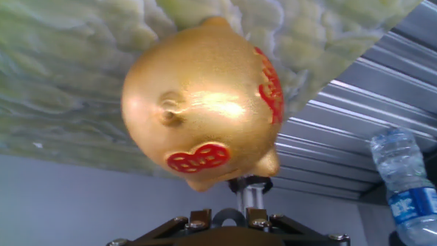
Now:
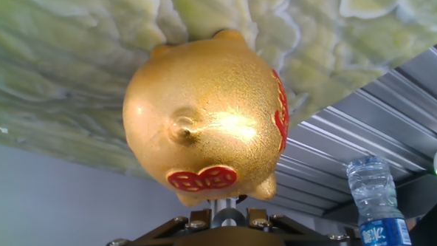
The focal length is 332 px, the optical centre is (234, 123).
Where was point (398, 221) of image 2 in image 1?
[427, 190]
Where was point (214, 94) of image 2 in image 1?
[194, 75]
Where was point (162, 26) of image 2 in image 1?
[151, 24]
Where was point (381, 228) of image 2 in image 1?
[408, 199]
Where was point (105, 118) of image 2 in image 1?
[123, 122]
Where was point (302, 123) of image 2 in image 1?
[310, 101]
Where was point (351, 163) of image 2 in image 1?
[374, 138]
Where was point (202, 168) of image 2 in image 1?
[193, 147]
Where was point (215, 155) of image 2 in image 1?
[204, 133]
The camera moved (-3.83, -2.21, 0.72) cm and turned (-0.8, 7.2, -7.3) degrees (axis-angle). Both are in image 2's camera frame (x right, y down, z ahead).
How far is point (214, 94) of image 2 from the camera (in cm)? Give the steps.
Same point in image 1: (194, 75)
Lens distortion: small
With the camera's turn undone = (194, 75) rotated by (0.8, -7.2, 7.3) degrees = (158, 62)
Parallax in x = 158 − 214 = -56 px
Pixels from centre = 158 − 234 = -76 px
Depth = (focal length × move right − pixels from centre × move ahead) / parallax = (332 × (-3.83) − (-76) × 0.72) / (-56) = (-1271.56 − (-54.72)) / (-56) = -1216.84 / (-56) = 21.7 cm
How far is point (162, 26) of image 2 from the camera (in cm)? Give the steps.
Same point in image 1: (151, 24)
Lens distortion: small
With the camera's turn undone = (151, 24) rotated by (0.8, -7.2, 7.3) degrees = (119, 2)
Parallax in x = 119 − 162 = -43 px
Pixels from centre = 119 − 234 = -115 px
Depth = (focal length × move right − pixels from centre × move ahead) / parallax = (332 × (-3.83) − (-115) × 0.72) / (-43) = (-1271.56 − (-82.8)) / (-43) = -1188.76 / (-43) = 27.6 cm
